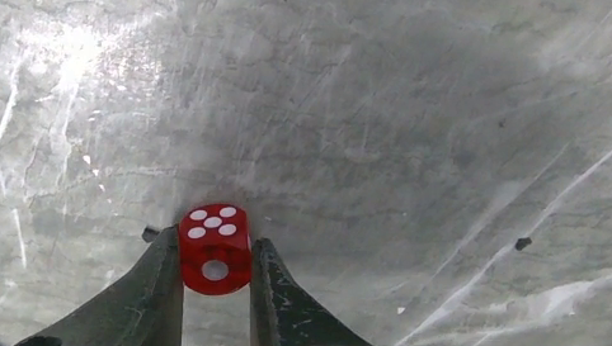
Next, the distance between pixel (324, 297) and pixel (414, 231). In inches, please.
1.3
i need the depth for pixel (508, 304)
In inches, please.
6.7
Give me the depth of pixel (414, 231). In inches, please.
6.1
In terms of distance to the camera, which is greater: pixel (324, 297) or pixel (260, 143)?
pixel (324, 297)
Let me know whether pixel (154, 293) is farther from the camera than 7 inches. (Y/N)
N
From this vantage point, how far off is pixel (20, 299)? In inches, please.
6.2
